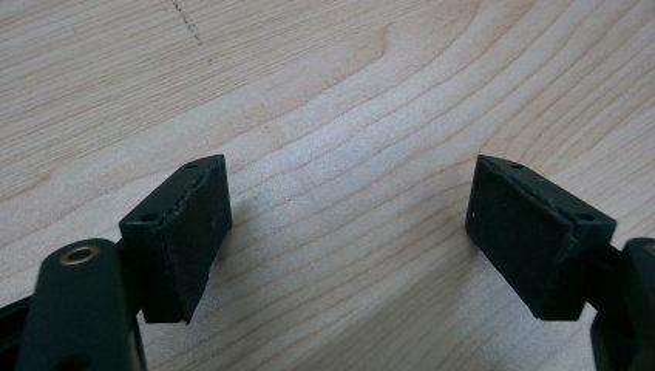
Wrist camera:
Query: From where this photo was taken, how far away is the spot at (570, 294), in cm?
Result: It's about 7 cm away.
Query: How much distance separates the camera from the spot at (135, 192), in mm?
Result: About 107 mm from the camera.
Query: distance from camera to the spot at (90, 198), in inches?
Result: Its depth is about 4 in.
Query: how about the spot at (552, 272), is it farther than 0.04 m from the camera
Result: yep
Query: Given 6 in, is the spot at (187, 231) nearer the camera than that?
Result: yep
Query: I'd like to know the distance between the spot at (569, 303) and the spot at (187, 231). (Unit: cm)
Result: 8 cm
